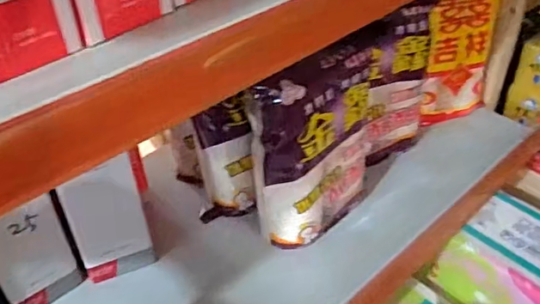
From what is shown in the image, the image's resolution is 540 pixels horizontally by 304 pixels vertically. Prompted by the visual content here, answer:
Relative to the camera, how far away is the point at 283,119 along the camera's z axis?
48.0cm

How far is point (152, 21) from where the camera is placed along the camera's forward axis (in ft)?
1.165

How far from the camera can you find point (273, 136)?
1.611 feet

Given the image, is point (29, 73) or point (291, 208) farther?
point (291, 208)

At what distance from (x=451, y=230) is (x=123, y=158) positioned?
41.8 centimetres

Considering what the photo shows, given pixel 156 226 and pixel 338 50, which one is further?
pixel 156 226

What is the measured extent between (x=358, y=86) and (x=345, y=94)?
0.025 meters

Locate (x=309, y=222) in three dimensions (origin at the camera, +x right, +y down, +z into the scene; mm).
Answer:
(43, 78, 579)

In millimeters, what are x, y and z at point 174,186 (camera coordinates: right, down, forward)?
(-125, 46, 688)

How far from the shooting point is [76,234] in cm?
51.8

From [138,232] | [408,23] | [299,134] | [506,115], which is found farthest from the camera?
[506,115]

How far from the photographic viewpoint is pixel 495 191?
2.354 ft

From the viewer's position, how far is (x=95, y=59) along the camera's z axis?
0.321 metres

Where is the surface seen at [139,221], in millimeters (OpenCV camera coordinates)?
(-134, 71, 540)

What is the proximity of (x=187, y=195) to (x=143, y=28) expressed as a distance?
0.356m

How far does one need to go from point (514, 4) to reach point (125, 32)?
0.593 m

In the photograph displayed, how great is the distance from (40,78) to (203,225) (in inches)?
14.11

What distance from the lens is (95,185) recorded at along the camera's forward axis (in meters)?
0.507

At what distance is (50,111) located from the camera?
265 millimetres

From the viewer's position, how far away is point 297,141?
19.56 inches

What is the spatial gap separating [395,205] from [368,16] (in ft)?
0.972

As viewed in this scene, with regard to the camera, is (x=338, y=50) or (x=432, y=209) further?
(x=432, y=209)

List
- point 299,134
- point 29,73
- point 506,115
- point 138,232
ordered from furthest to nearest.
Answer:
1. point 506,115
2. point 138,232
3. point 299,134
4. point 29,73
